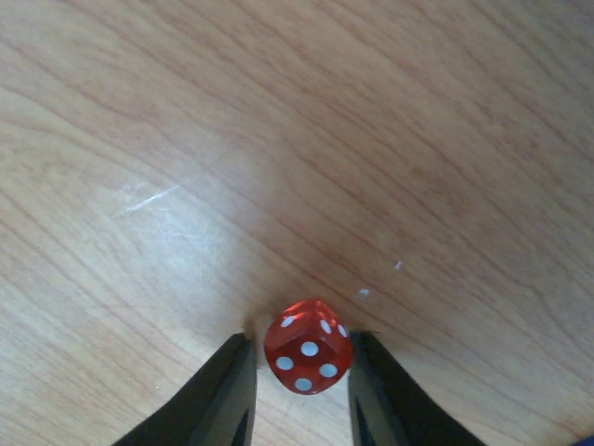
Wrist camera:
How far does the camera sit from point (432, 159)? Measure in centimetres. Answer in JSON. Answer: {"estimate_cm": 8.0}
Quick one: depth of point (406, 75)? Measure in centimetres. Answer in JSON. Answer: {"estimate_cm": 7.6}
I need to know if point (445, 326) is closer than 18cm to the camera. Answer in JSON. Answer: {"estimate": true}
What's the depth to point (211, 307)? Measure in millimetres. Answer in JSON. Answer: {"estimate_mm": 96}
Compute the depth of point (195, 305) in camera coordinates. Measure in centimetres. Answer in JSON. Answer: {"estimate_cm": 9.7}
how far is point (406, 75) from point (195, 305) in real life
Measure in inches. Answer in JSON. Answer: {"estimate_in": 3.0}
